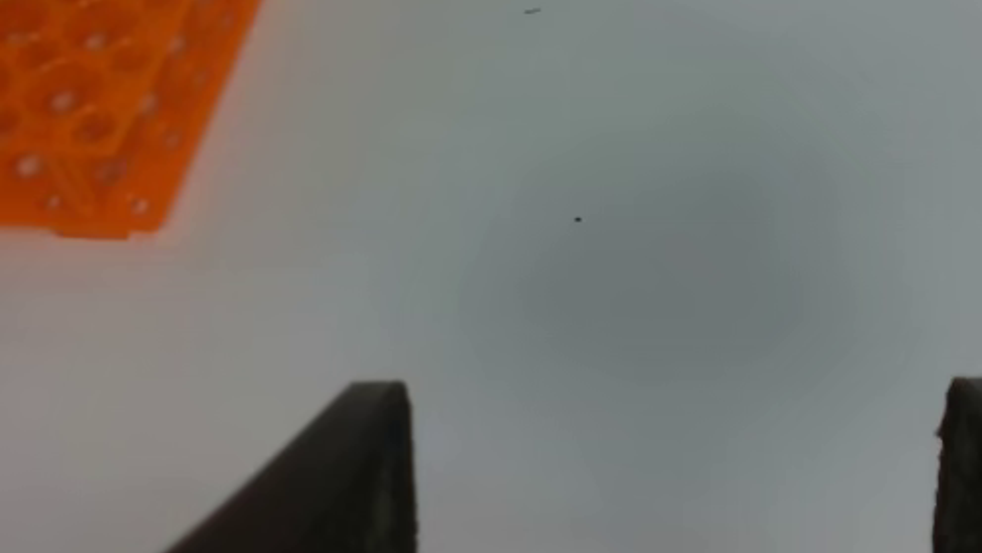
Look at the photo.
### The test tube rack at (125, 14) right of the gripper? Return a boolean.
False

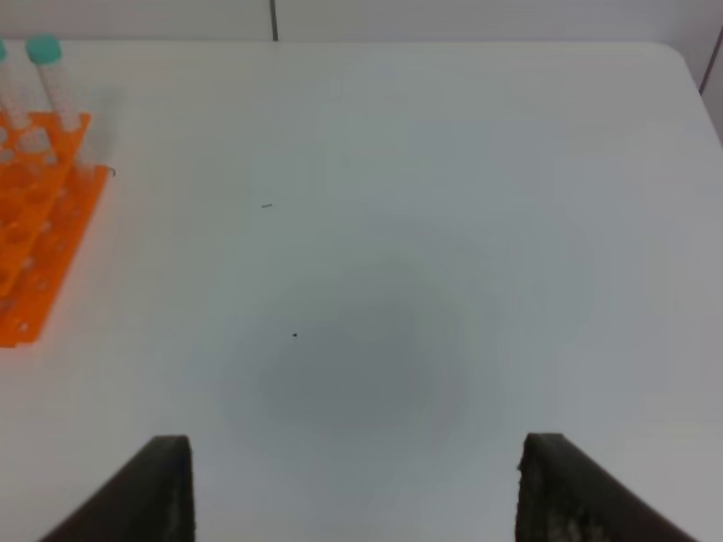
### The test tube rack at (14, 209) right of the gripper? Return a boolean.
False

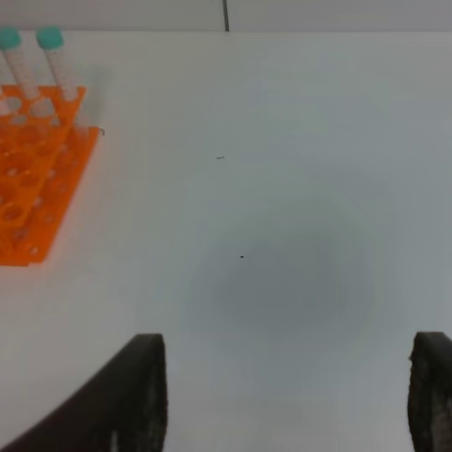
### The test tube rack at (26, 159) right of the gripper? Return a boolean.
False

